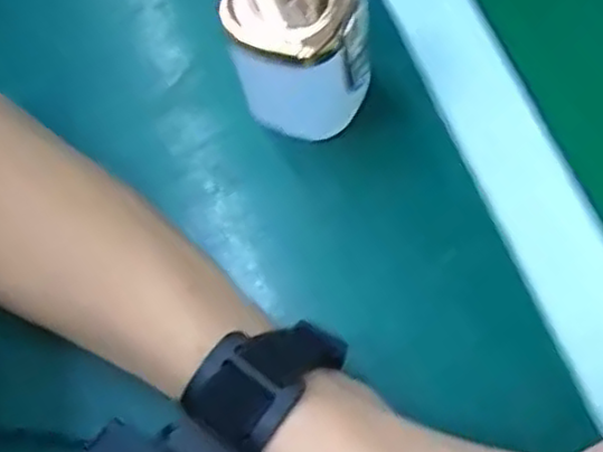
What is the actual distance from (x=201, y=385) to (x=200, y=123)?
5.83 inches

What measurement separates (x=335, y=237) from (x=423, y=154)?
0.059m

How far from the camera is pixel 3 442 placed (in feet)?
1.022

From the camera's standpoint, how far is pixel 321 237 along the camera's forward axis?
0.348 meters

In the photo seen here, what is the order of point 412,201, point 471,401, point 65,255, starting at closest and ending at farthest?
point 65,255 < point 471,401 < point 412,201

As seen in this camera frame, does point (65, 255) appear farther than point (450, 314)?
No

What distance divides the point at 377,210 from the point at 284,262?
5.0 cm

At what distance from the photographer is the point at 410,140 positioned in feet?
1.170

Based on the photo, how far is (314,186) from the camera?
0.359 metres

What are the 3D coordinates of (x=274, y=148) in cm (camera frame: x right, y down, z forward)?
(-1.2, -3.9, 36.7)

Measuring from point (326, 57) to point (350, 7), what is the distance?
0.077 feet

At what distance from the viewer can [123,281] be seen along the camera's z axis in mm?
291

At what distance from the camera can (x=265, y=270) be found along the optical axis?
0.344m

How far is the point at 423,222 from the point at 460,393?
0.079 m

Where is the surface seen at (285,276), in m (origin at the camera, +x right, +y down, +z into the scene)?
(-0.006, 0.023, 0.342)

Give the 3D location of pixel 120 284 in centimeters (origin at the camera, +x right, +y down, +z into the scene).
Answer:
(-6.6, 2.1, 29.0)

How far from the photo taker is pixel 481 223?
13.29 inches

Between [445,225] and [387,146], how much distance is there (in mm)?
49

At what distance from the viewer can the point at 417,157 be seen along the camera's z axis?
0.354 meters

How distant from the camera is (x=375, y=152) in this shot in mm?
360

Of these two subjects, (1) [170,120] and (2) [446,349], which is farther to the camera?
(1) [170,120]

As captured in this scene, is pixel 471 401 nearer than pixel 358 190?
Yes

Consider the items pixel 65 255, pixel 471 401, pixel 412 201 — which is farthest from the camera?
pixel 412 201
